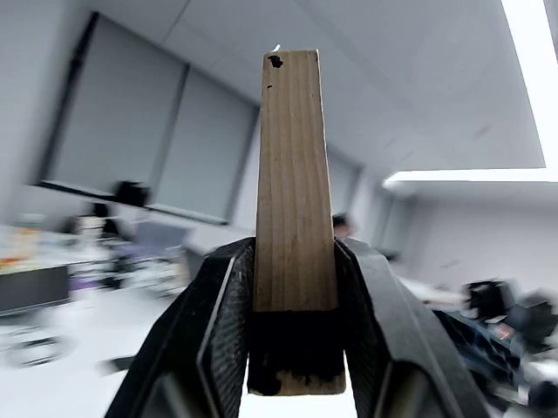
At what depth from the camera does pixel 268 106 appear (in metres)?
0.114

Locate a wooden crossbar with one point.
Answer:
[291, 157]

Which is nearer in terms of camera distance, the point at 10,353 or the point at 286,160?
the point at 286,160

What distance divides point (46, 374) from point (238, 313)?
0.650m

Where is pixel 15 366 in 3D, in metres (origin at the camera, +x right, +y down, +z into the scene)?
(-0.503, 0.258, 0.476)

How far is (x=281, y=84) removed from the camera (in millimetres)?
118

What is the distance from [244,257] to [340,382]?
4.6cm

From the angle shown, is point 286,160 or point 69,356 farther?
point 69,356

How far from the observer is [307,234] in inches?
3.59

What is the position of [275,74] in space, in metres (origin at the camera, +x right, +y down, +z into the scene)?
(-0.006, -0.069, 0.121)

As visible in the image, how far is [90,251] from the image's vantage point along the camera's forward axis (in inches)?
46.52

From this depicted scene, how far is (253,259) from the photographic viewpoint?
87mm

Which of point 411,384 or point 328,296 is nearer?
point 411,384

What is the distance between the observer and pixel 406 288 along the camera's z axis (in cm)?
6.3

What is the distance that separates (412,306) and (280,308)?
0.039 m

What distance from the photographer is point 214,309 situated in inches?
2.27

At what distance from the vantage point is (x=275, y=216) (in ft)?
0.309
